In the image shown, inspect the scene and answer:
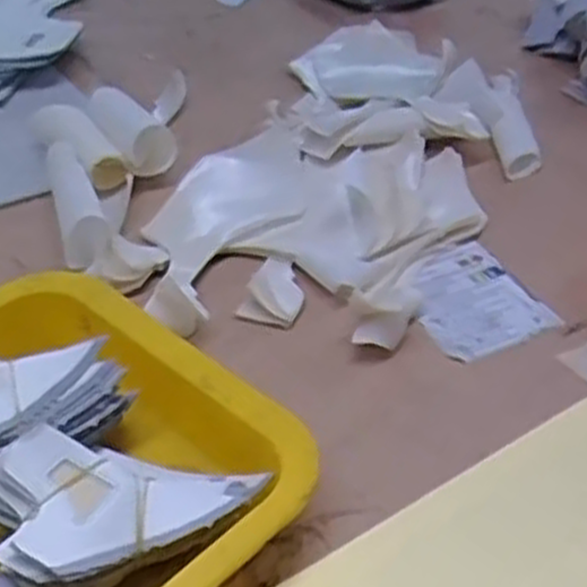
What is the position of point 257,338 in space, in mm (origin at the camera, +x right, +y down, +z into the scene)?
(-19, 24, 483)

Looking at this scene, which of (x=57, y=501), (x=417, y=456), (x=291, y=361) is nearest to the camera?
(x=57, y=501)

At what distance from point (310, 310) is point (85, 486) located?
7.18 inches

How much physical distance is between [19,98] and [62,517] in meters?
0.423

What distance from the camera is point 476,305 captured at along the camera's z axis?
0.509 metres

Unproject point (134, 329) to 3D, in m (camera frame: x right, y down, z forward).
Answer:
(-0.074, 0.017, 0.434)

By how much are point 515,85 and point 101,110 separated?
31.0 centimetres

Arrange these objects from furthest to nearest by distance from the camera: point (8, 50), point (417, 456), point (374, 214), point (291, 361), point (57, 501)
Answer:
point (8, 50)
point (374, 214)
point (291, 361)
point (417, 456)
point (57, 501)

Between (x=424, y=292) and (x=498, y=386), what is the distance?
0.078 m

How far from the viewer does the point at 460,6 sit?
0.838 metres

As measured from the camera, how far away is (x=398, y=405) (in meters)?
0.447

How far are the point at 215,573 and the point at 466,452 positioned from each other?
0.143m

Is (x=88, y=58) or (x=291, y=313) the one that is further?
(x=88, y=58)

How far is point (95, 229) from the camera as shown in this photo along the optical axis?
1.672 feet

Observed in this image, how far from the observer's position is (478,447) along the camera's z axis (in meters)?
0.431

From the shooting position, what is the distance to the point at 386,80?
68.2cm

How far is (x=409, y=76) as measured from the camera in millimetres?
689

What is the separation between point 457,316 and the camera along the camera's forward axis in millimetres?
502

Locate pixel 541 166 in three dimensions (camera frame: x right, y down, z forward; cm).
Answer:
(17.1, -8.7, 61.7)

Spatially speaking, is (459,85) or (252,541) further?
(459,85)

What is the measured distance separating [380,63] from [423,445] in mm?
372

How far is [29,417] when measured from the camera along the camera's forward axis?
0.388m
